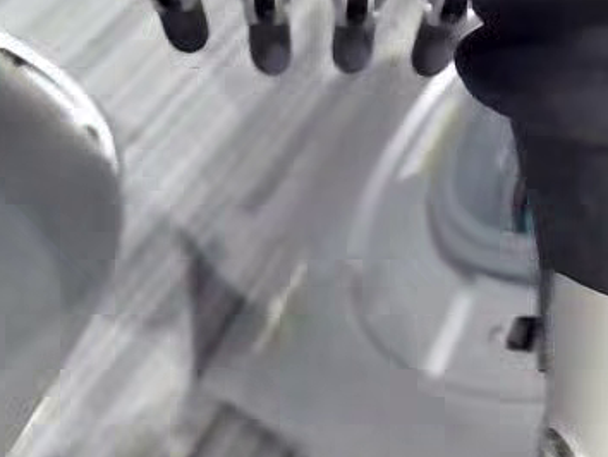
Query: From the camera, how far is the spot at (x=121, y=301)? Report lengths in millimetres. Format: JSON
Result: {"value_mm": 543}
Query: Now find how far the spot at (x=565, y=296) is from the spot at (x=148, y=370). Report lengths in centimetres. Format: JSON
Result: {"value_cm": 53.1}
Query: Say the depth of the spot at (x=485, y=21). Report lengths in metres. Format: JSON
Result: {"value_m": 0.062}
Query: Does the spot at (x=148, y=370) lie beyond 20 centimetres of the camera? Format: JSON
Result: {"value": true}
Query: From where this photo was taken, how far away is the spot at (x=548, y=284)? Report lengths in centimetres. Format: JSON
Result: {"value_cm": 7.0}
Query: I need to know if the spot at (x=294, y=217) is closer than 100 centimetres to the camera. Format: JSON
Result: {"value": true}
